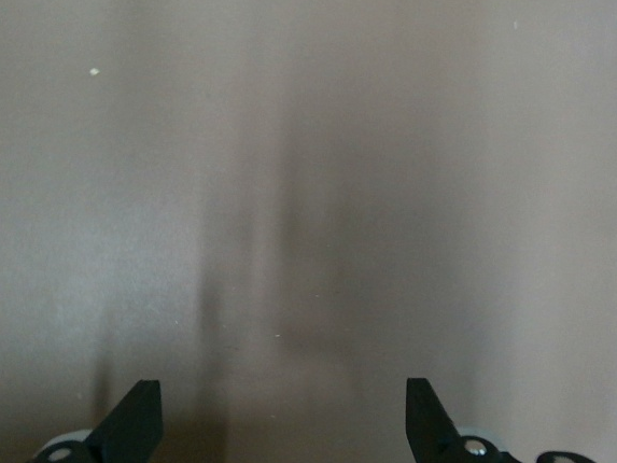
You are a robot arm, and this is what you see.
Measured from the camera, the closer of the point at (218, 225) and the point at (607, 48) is the point at (218, 225).
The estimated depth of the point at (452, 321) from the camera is 311 mm.
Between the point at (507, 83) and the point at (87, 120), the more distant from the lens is the point at (507, 83).
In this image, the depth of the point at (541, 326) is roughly 325 mm.
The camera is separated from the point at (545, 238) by 326 mm.
